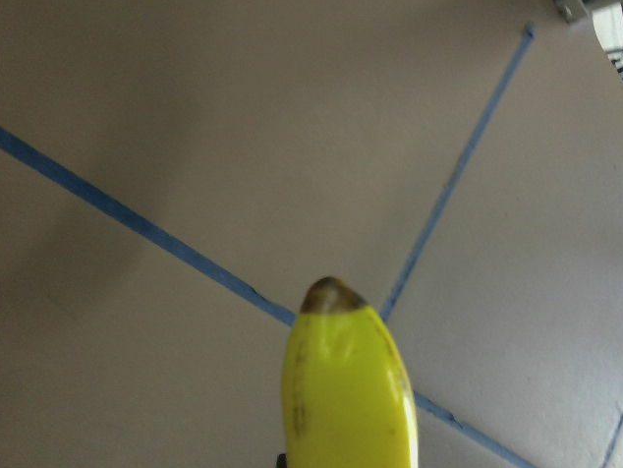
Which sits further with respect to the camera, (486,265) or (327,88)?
(486,265)

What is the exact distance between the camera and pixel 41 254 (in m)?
0.262

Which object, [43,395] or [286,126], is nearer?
[43,395]

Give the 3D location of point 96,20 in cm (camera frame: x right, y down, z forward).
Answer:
(-12.4, -12.3, 26.3)

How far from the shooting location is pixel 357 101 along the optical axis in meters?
0.346

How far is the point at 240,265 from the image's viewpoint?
12.47 inches

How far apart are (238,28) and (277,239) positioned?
14.4 cm

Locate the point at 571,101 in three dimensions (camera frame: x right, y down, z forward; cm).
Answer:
(26.1, -13.3, 45.9)

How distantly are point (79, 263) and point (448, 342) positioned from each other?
0.309 m

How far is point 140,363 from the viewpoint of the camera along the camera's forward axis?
0.959 feet

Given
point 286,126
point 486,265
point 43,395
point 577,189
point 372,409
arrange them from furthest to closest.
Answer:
point 577,189
point 486,265
point 286,126
point 43,395
point 372,409

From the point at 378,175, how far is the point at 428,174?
51 mm

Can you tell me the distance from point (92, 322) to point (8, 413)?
0.219 ft

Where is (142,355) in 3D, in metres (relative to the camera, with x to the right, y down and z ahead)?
(-0.108, 0.078, 0.292)

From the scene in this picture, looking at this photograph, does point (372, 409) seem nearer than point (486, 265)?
Yes

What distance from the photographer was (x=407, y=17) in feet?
1.180

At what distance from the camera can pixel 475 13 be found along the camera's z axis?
1.282ft

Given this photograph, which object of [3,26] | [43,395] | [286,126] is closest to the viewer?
[3,26]

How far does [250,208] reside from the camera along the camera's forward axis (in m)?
0.316

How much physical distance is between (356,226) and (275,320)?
0.095 m

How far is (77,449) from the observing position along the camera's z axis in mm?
279

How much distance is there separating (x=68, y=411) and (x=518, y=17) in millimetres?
473

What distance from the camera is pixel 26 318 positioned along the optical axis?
261 millimetres
